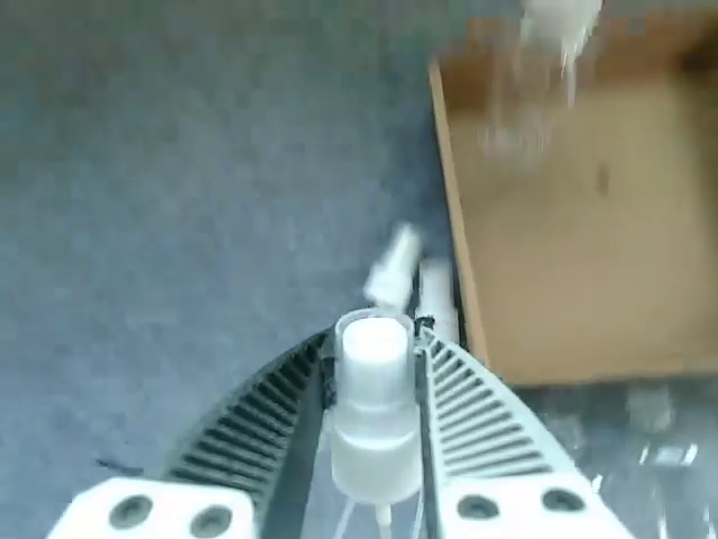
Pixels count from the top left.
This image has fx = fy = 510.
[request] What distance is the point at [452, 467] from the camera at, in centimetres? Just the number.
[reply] 8.4
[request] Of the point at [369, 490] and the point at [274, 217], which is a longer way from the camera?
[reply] point at [274, 217]
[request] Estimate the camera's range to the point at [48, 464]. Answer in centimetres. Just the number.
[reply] 29.2
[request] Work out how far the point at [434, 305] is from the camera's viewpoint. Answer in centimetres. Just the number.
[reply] 25.1
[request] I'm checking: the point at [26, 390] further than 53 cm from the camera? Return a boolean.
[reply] False
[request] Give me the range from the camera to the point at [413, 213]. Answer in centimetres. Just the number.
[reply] 27.9
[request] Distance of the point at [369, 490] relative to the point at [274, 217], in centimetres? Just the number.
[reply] 18.8
